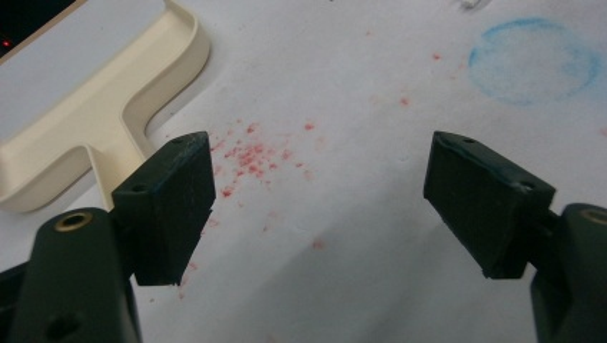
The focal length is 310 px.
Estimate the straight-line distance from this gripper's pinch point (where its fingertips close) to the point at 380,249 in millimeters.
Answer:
41

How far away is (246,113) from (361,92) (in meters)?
0.062

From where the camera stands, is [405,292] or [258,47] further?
[258,47]

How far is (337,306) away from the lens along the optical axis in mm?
109

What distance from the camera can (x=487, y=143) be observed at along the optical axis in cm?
12.0

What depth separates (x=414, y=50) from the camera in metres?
0.153

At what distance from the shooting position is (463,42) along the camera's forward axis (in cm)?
14.6

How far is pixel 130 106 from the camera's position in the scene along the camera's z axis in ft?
0.584

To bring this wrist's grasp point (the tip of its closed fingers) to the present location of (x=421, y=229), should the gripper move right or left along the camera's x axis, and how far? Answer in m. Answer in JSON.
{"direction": "right", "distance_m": 0.038}

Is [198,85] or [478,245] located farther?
[198,85]

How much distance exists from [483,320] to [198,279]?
10.6 cm

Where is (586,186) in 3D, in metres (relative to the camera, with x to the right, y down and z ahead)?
(0.094, 0.005, 0.102)

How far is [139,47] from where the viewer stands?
238 millimetres

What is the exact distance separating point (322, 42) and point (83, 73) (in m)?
0.208

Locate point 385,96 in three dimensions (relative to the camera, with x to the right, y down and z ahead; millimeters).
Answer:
(38, -35, 146)

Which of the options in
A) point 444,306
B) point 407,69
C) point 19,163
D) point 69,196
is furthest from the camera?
point 19,163

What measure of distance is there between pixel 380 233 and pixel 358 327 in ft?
0.110

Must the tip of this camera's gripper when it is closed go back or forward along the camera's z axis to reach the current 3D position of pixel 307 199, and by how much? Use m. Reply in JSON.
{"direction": "forward", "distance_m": 0.025}

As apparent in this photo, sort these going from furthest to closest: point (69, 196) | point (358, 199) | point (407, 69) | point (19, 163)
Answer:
point (19, 163) > point (69, 196) > point (407, 69) > point (358, 199)

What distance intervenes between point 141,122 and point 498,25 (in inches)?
7.77

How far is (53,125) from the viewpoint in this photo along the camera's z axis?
0.228 m

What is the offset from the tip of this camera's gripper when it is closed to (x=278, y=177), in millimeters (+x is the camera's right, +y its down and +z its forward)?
(-16, 7, 35)

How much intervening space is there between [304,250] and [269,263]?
0.015 m

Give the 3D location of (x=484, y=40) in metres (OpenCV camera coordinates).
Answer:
(0.084, -0.061, 0.143)

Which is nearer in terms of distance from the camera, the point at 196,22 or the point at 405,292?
the point at 405,292

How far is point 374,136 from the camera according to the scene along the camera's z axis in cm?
13.7

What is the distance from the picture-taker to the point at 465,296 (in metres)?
0.098
